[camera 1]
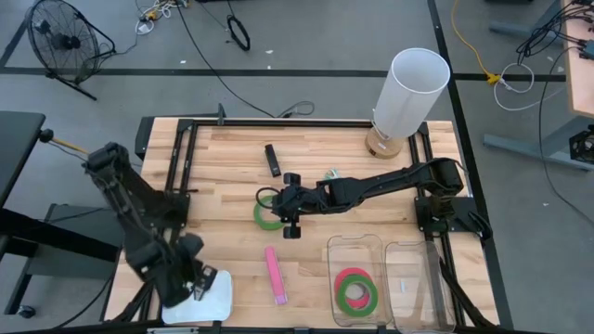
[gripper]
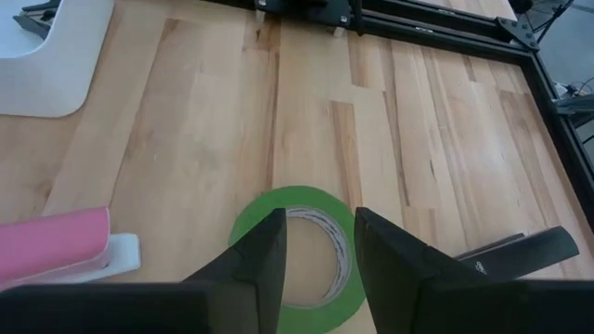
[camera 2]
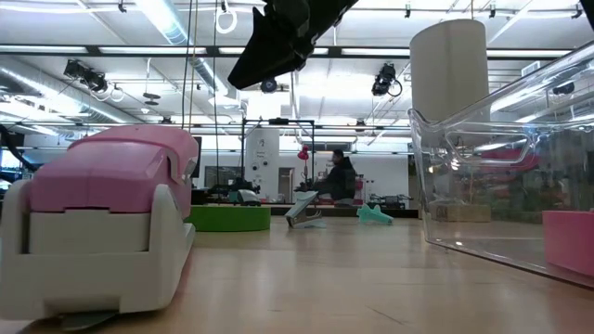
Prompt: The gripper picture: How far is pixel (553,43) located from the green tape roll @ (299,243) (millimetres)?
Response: Straight line: 2937 millimetres.

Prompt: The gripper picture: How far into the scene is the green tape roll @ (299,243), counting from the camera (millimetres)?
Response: About 275 millimetres.

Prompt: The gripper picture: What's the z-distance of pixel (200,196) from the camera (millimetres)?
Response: Close to 275 millimetres.

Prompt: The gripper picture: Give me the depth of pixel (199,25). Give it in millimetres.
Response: It's roughly 368 millimetres from the lens.

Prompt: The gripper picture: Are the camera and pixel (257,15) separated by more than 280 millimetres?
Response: yes

